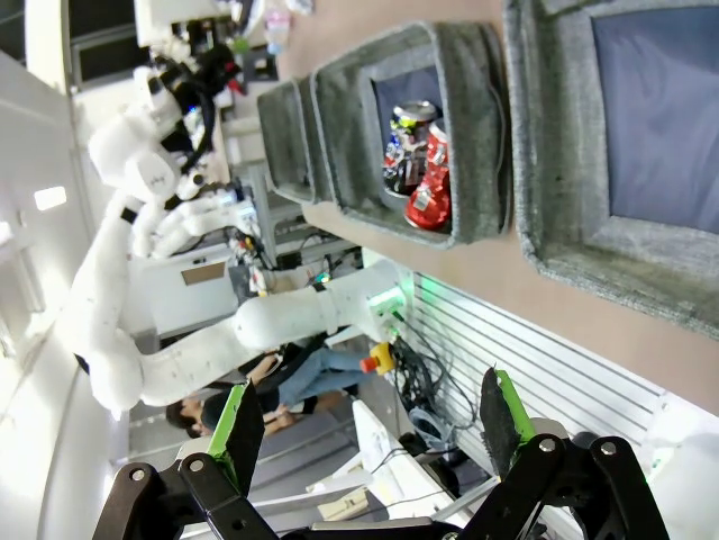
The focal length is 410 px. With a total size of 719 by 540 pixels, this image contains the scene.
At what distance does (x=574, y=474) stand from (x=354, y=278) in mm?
867

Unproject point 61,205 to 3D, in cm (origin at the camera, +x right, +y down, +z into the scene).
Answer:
(-308.9, -76.9, 345.4)

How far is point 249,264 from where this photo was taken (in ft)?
8.431

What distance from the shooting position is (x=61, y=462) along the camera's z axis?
205.9cm

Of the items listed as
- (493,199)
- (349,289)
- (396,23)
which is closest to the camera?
(493,199)

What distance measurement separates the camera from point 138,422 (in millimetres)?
3722

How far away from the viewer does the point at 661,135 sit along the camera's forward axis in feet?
0.716

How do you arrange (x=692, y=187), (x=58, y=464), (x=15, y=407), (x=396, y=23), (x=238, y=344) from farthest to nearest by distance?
(x=58, y=464)
(x=15, y=407)
(x=238, y=344)
(x=396, y=23)
(x=692, y=187)

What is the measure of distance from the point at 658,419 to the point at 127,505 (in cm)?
56.1

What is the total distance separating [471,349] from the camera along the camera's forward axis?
77.8 cm

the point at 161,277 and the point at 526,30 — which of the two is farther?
the point at 161,277

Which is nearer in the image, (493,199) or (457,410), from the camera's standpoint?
(493,199)

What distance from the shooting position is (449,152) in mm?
338

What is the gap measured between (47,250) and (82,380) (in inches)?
47.64

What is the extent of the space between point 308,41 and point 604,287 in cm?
72.2

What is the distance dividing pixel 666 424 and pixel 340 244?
7.711 feet

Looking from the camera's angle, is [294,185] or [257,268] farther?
[257,268]

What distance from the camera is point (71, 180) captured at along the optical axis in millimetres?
3889

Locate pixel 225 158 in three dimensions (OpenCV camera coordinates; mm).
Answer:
(-742, -681, 2171)

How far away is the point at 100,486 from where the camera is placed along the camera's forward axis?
2.546m

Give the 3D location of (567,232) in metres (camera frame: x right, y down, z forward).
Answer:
(0.172, -0.038, 0.302)

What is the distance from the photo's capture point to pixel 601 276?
0.244m

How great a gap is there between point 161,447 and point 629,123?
4.316 m
